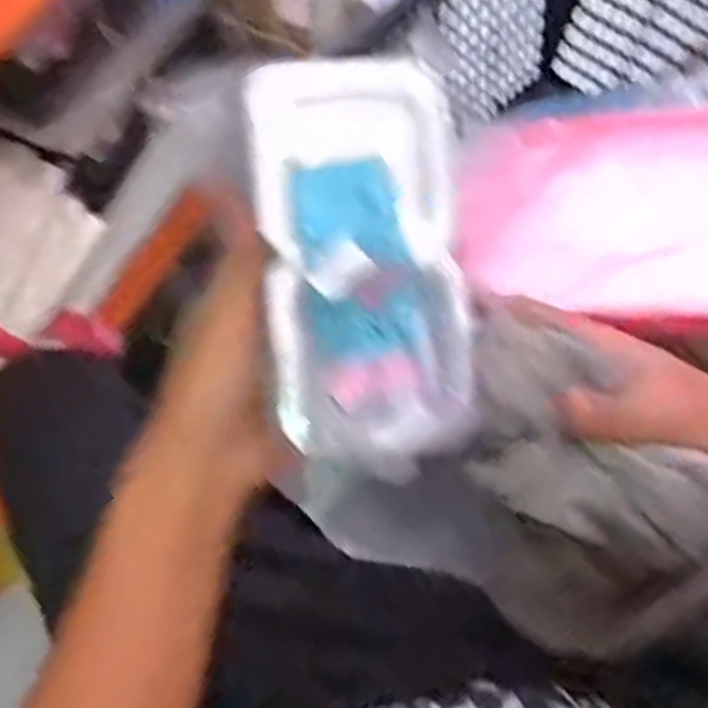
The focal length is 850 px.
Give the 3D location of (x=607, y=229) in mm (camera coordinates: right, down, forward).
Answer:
(235, -117, 775)

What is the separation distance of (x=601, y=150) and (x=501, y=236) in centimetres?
12.5

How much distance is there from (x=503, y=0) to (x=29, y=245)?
0.547 meters

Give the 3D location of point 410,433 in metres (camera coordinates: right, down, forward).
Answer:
(0.021, 0.028, 0.321)

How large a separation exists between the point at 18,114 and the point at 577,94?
0.657 meters

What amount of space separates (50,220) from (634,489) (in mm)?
524

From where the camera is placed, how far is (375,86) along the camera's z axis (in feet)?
1.059

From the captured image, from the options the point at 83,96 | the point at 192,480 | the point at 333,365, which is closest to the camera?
the point at 333,365

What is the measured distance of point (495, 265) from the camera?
83.3cm

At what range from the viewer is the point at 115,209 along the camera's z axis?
2.366 feet

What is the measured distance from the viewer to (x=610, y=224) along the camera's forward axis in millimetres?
773

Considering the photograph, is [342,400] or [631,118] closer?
[342,400]

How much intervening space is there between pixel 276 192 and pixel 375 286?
0.051 metres

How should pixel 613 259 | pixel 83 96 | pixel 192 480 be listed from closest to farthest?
pixel 192 480, pixel 83 96, pixel 613 259

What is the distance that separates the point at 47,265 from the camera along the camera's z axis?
0.694 m

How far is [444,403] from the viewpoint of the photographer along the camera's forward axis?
0.321m

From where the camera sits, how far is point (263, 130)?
0.315 metres

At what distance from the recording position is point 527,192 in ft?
2.662

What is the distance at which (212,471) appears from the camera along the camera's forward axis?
1.165 feet

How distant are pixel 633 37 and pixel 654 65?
0.041m

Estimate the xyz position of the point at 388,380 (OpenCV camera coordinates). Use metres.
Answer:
(0.013, 0.009, 0.321)

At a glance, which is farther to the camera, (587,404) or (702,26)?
(702,26)
